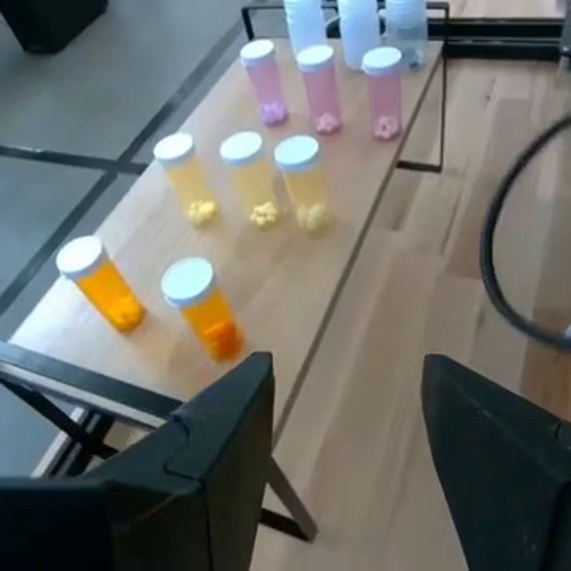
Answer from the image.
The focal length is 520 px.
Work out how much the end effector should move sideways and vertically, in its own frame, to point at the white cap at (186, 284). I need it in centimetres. Move 7.0cm to the left and 2.6cm down.
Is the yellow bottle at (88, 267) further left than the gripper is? Yep
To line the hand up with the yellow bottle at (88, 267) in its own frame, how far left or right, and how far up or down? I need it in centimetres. It's 12.8cm to the left and 2.5cm down.
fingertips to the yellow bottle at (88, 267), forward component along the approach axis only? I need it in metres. Looks like 0.161m.
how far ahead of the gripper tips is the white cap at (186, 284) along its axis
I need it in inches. It's 5.3in.
